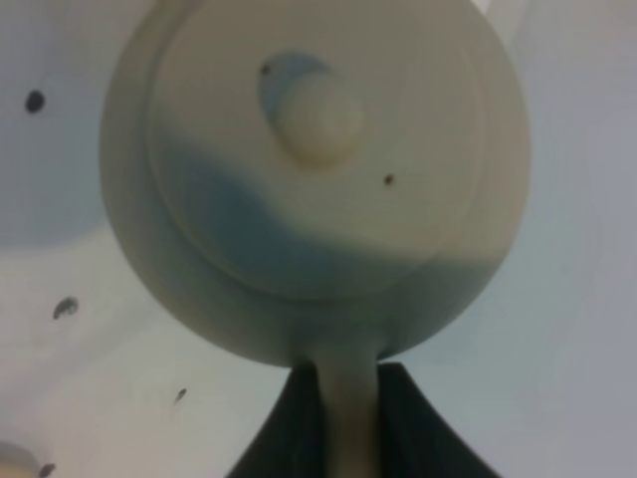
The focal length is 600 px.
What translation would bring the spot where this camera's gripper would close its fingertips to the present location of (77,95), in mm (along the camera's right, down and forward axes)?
(-79, -76, 73)

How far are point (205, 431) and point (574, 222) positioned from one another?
10.53 inches

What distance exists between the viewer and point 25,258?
0.679 ft

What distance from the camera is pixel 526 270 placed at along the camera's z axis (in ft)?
1.348

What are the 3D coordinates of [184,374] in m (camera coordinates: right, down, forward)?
(-0.070, 0.070, 0.315)

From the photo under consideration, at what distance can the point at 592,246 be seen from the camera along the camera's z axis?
0.407m

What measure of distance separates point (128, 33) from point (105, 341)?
0.127 m

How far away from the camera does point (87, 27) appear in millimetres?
185

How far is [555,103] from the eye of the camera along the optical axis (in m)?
0.376

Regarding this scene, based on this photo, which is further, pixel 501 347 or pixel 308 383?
pixel 501 347

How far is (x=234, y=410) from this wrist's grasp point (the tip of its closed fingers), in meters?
0.274

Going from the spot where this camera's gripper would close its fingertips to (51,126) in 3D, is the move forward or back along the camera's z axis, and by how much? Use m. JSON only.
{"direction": "forward", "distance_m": 0.071}

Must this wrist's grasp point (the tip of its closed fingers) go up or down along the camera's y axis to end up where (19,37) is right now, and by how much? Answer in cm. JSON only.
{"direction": "up", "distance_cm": 8.6}

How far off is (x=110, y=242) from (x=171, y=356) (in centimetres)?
8.6

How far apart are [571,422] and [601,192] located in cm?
18.5

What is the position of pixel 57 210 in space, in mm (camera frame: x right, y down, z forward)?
(-90, -10, 208)

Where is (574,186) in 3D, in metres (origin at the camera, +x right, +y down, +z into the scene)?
(0.161, -0.034, 0.388)

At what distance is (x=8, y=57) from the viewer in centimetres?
17.1

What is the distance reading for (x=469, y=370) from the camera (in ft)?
1.451

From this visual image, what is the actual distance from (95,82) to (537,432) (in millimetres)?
411

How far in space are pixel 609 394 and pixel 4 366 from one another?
0.409 meters

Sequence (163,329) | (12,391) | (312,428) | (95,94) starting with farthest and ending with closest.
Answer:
(163,329) > (12,391) > (95,94) > (312,428)

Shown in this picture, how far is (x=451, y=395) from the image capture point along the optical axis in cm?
45.2

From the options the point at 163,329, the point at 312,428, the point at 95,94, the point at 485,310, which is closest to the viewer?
the point at 312,428

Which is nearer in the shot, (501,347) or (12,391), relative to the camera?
(12,391)

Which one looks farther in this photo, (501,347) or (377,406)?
(501,347)

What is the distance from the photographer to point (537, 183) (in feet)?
1.266
